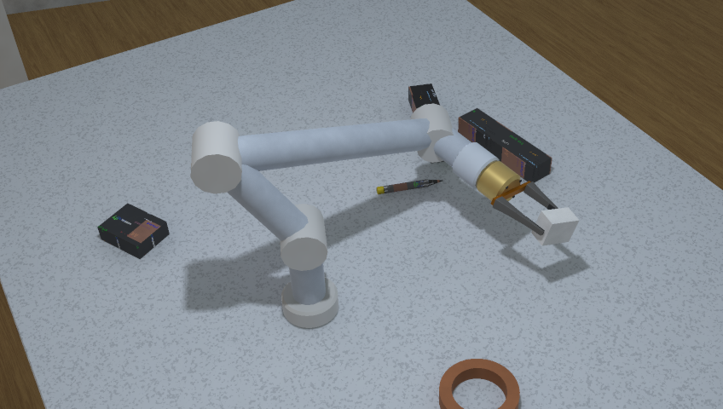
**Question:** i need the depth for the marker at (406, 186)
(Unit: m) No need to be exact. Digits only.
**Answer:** 1.6

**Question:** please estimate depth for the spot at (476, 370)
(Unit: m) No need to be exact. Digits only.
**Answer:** 1.3

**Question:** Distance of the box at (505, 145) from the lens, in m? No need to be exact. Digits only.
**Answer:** 1.6

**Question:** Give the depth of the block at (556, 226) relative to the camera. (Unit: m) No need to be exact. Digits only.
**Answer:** 1.3

